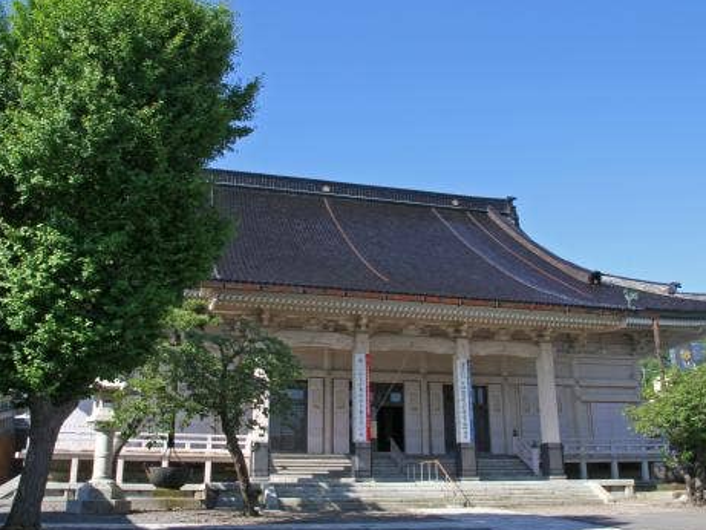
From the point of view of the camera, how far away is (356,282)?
21.6 metres

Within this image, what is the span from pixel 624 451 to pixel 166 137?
20040 millimetres

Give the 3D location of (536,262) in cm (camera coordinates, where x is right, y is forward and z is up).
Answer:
(764, 2871, 9)

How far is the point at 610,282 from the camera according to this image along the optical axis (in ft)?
88.3

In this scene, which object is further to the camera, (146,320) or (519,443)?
(519,443)

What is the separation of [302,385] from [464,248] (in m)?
9.51

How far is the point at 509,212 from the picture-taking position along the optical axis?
33.9 m

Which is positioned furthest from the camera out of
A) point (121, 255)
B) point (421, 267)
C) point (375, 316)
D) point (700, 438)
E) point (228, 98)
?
point (421, 267)

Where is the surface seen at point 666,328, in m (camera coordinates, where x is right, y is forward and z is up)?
(11.19, 24.45, -2.27)

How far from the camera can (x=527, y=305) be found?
21635 millimetres

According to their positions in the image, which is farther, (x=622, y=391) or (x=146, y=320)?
(x=622, y=391)

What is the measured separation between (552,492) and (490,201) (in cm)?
1754

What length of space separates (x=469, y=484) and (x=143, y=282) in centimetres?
1265

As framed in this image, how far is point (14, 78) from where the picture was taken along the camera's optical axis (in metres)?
10.5

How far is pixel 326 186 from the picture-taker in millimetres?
30518

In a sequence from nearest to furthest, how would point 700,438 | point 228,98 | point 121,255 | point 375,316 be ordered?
point 121,255
point 228,98
point 700,438
point 375,316

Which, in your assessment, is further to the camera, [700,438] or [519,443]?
[519,443]

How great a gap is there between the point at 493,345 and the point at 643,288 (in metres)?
7.83

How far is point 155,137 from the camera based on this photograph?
32.8 ft

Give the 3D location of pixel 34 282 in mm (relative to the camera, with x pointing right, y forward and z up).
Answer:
(-4183, 9196, -235)

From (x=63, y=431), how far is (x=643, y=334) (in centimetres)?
1999

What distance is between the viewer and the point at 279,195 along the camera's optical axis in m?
29.5

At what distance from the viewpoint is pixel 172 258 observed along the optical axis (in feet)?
33.9
